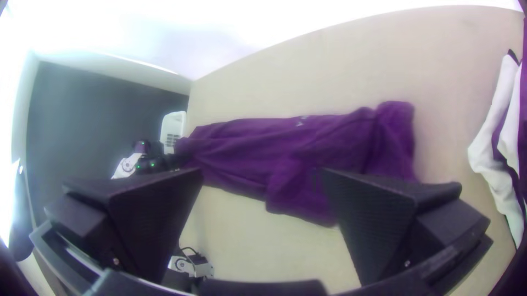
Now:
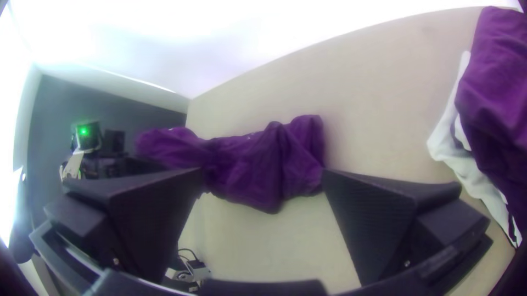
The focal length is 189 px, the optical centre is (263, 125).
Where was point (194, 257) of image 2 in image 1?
[195, 253]
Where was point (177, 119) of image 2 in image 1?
[180, 102]
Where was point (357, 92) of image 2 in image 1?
[391, 83]
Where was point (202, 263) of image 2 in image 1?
[204, 259]
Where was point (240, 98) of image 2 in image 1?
[249, 81]
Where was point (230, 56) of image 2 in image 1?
[238, 35]
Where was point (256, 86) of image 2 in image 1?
[268, 69]
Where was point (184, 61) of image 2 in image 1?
[187, 40]
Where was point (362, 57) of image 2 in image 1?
[396, 43]
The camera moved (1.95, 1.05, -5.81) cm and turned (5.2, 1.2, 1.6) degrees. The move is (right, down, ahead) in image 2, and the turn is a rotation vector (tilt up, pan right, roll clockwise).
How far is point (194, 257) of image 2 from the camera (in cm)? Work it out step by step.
Match in image 1: (195, 253)
Lens distortion: too large to triangulate
Estimated depth ≈ 56.4 cm
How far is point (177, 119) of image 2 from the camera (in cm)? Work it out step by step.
Match in image 1: (180, 102)
Lens distortion: too large to triangulate
Estimated depth ≈ 166.3 cm
